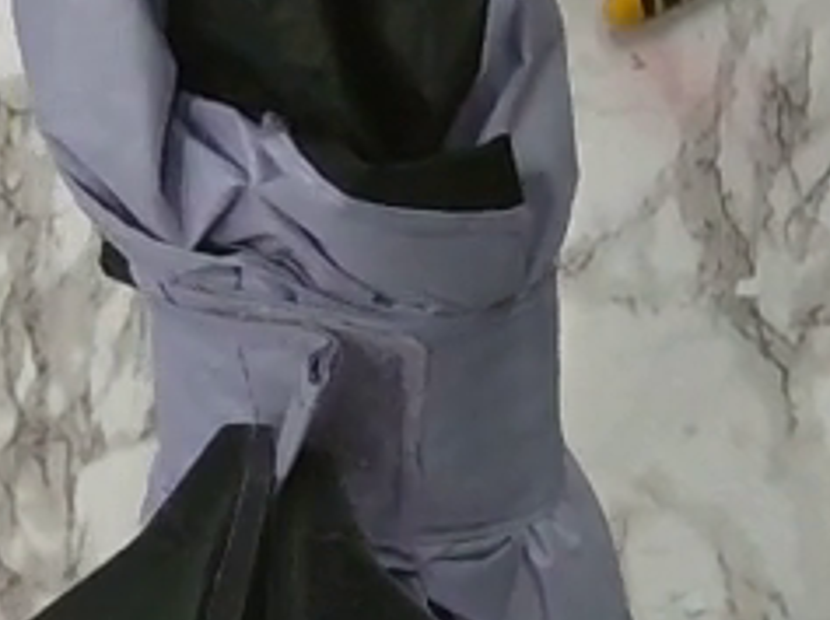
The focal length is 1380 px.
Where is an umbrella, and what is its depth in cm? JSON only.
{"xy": [295, 54], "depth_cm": 12.3}
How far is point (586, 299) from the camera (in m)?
0.413
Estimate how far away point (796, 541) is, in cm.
37.7
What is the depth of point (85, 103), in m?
0.134
